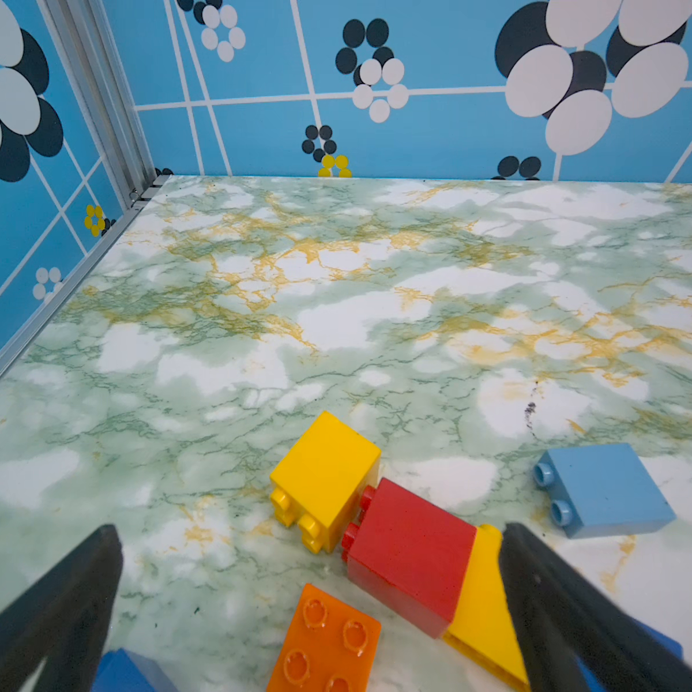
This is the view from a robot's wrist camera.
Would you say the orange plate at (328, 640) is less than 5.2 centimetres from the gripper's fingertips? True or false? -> false
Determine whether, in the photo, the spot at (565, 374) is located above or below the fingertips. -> The spot at (565, 374) appears above the fingertips in the photo.
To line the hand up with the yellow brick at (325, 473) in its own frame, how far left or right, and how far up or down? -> Move 1.0 centimetres to the right and 3.7 centimetres down.
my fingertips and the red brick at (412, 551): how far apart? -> Distance is 6.7 centimetres.
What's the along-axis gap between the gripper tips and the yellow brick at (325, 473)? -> 5.6 centimetres from the fingertips.
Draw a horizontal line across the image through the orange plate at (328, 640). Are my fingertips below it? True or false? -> False.
